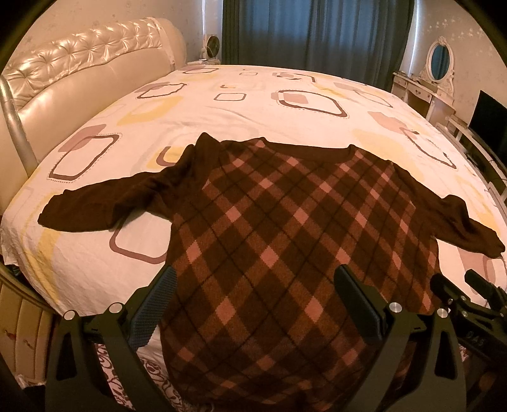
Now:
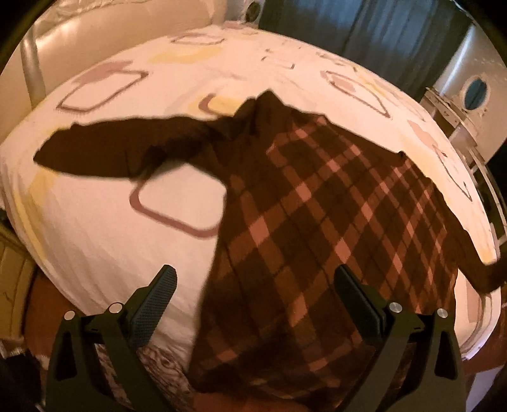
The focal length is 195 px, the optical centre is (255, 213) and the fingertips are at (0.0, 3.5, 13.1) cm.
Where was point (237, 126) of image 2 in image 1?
[177, 173]
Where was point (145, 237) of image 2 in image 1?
[121, 269]
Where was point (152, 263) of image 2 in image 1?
[126, 286]
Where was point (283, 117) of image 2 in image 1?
[216, 154]
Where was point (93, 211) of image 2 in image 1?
[86, 255]
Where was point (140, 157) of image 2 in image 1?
[111, 212]
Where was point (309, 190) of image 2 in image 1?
[238, 211]
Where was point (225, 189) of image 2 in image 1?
[170, 226]
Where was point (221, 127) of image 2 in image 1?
[164, 178]
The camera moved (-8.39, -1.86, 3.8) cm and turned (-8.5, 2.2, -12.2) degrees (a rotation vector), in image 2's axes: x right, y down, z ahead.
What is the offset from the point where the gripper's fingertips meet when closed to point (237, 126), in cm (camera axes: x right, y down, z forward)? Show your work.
Same point in image 1: (177, 173)
Lens distortion: too large to triangulate
Depth ≈ 21.1 cm
Right of the camera ≈ -2.1 cm
Down from the camera ≈ -10.1 cm
From the fingertips = (right, down, depth) - fingertips = (-2.1, -10.1, 21.1) - (0.0, 3.5, 13.1) = (-2.1, -13.6, 8.0) cm
Is that point where the fingertips would close? no
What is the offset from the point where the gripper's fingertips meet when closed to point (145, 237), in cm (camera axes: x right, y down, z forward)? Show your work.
Same point in image 1: (121, 269)
Lens distortion: too large to triangulate
Depth ≈ 15.1 cm
Right of the camera ≈ -9.6 cm
Down from the camera ≈ 2.2 cm
From the fingertips = (right, down, depth) - fingertips = (-9.6, 2.2, 15.1) - (0.0, 3.5, 13.1) = (-9.6, -1.3, 2.0) cm
Is that point where the fingertips would close? no
